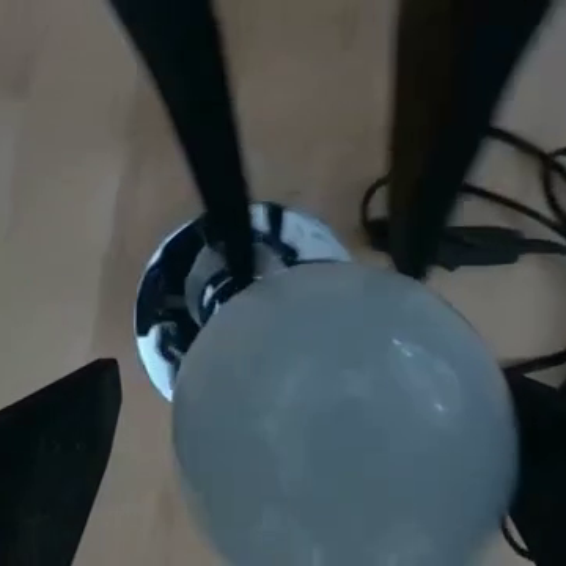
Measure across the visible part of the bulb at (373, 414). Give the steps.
Actual size ≈ 5.5 cm
Opposite edges: (173, 414), (511, 414)
Size in pixels = 511 - 173 = 338 px
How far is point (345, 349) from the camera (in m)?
0.076
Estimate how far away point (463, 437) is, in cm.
7.4
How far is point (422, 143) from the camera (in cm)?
9.5
